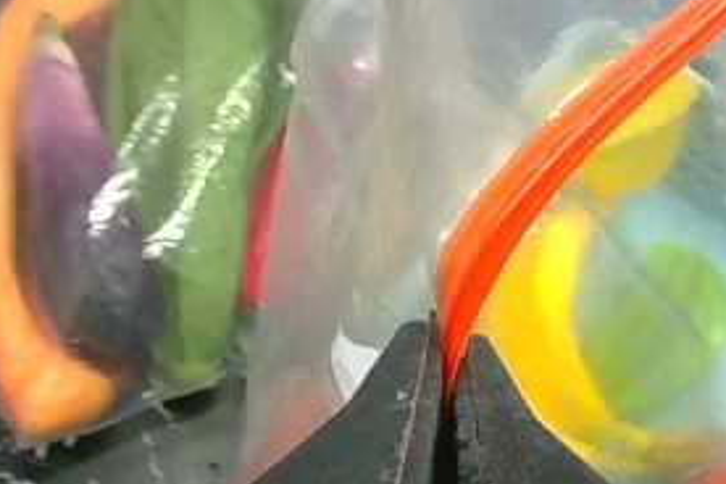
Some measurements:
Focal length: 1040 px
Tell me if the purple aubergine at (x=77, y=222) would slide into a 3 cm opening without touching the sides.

No.

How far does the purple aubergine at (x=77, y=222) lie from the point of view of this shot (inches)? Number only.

16.6

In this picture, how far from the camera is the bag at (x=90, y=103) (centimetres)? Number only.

45.7

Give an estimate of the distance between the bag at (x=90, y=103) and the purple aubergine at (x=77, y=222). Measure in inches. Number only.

2.5

